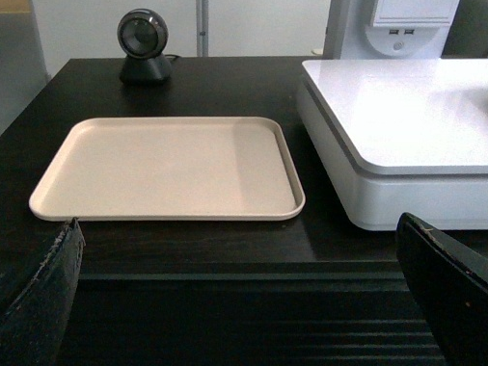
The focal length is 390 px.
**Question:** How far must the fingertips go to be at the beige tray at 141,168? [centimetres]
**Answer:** Approx. 40.9 cm

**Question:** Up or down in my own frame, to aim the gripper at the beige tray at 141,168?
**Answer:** Down

